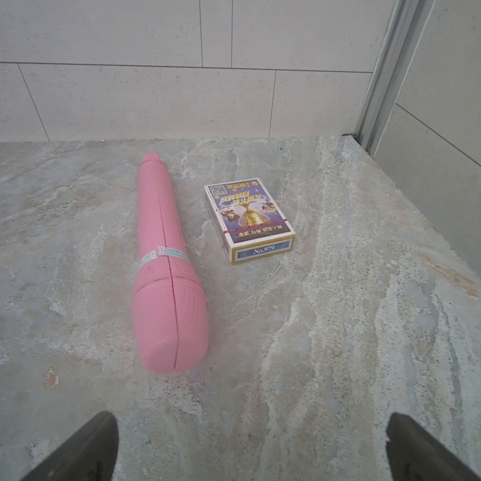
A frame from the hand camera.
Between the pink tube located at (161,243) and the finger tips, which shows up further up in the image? the pink tube located at (161,243)
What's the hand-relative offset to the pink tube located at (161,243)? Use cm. 6.4 cm left; 1.3 cm up; 11.6 cm forward
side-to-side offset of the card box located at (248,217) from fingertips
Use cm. 0.5 cm left
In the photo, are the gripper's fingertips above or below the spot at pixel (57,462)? above
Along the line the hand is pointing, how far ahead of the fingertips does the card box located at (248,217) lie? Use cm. 18.0 cm
